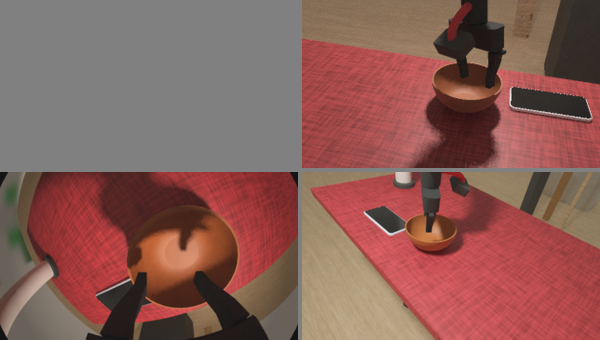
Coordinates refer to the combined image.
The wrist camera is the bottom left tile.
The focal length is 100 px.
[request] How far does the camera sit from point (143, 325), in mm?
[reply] 1598 millimetres
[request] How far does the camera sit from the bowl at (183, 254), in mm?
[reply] 153 millimetres
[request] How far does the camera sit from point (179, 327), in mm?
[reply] 1209 millimetres
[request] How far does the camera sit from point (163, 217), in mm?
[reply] 103 millimetres
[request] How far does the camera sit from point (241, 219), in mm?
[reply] 111 millimetres
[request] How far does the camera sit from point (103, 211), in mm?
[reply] 148 millimetres
